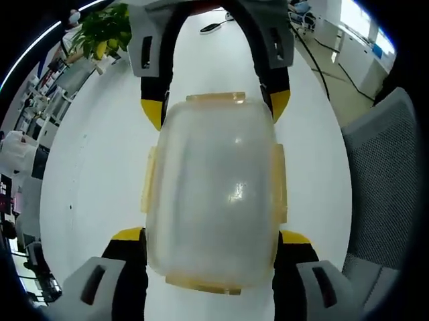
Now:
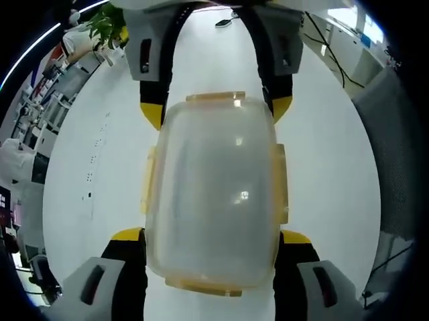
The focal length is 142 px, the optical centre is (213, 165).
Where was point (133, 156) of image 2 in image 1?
[97, 184]
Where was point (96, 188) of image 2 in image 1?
[75, 202]
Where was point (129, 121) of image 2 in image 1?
[97, 148]
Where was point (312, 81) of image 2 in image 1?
hidden
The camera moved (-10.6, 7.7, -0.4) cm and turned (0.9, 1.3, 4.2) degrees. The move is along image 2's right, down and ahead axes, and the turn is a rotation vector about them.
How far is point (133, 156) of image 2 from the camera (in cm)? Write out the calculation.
Match in image 1: (97, 184)
Lens distortion: too large to triangulate
Depth ≈ 21.9 cm
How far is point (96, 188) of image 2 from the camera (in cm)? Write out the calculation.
Match in image 1: (75, 202)
Lens distortion: too large to triangulate
Depth ≈ 21.7 cm
